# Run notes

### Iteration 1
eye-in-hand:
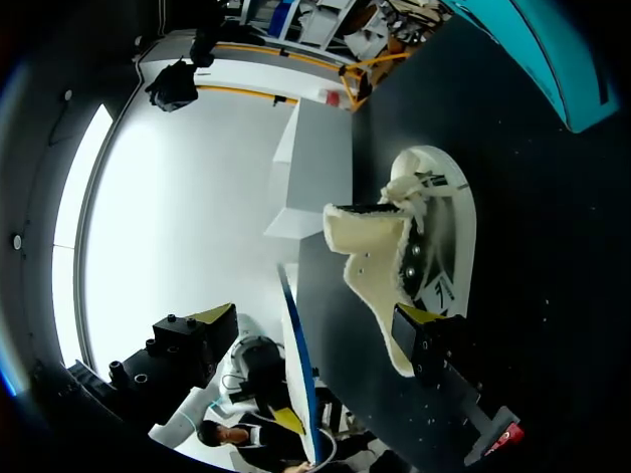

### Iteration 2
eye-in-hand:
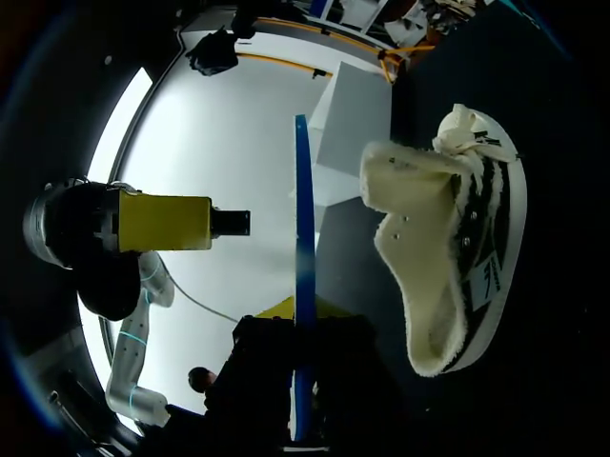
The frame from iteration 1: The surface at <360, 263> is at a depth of 21.9 centimeters.
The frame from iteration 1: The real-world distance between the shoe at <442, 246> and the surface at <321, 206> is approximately 28.1 centimeters.
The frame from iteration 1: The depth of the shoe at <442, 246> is 16.5 centimeters.
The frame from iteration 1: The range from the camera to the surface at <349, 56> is 167.8 centimeters.
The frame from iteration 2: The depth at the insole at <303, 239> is 9.0 centimeters.
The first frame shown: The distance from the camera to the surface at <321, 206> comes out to 41.7 centimeters.
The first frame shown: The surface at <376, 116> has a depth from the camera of 37.1 centimeters.
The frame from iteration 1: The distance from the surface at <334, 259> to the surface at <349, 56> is 236.2 centimeters.
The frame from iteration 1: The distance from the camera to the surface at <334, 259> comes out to 48.6 centimeters.
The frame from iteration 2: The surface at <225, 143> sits 146.3 centimeters from the camera.
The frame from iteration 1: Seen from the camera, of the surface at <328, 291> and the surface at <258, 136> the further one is the surface at <258, 136>.
